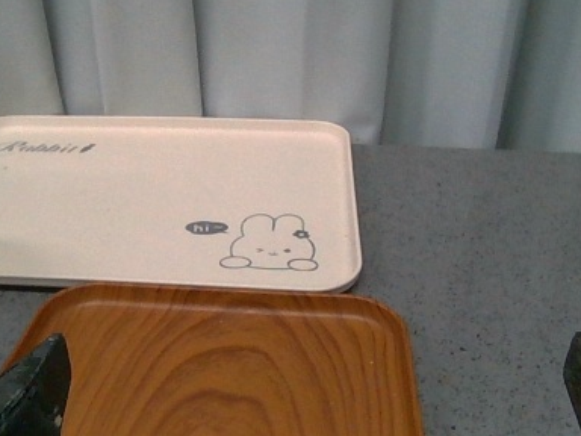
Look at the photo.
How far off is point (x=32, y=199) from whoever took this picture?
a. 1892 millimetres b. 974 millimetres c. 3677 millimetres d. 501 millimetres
d

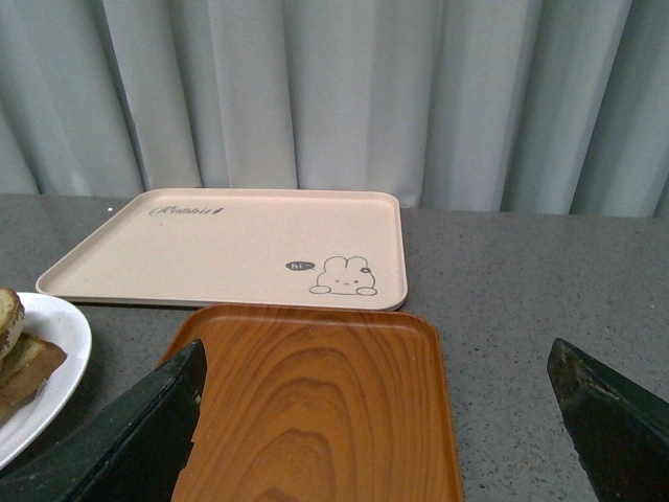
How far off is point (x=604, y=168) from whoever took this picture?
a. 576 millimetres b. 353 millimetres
a

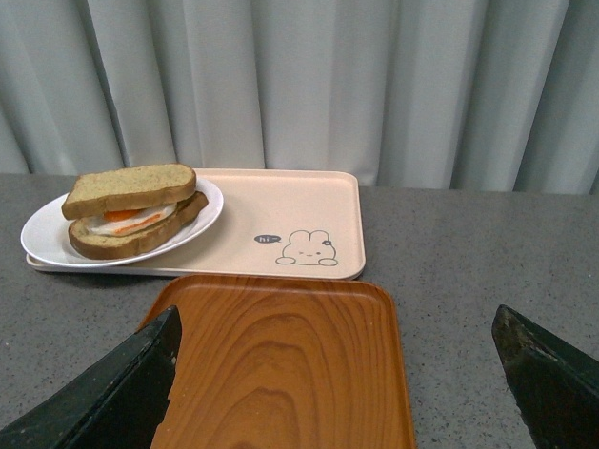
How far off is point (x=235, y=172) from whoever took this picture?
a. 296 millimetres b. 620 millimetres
b

